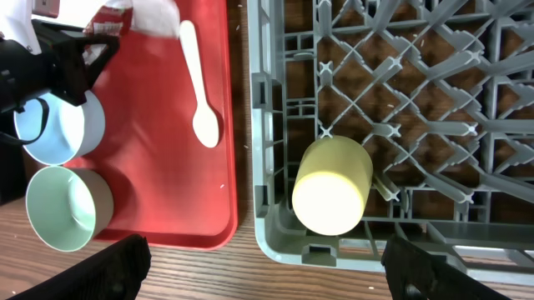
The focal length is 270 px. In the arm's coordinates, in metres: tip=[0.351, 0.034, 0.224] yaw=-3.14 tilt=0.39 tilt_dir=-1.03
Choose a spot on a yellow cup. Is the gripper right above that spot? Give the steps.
Yellow cup: at (332, 183)
Spot straight below the gripper: (298, 177)
Gap right in the picture: about 0.027 m
Gap up in the picture: about -0.002 m
Picture right, in the arm's axes = (cos(yaw), sin(yaw)) = (cos(-3.14), sin(-3.14)) = (-1.000, -0.002)
Picture up, in the arm's axes = (-sin(yaw), cos(yaw)) = (0.002, -1.000)
Move = gap right * picture right + gap up * picture up = 0.027 * (-1.000, -0.002) + (-0.002) * (0.002, -1.000) = (-0.027, 0.002) m
Goal = tip + move = (0.351, 0.034) + (-0.027, 0.002) = (0.324, 0.036) m
Length of the move = sqrt((-0.027)^2 + 0.002^2) = 0.027 m
Lined up (within 0.02 m)? 0.027 >= 0.02, so no
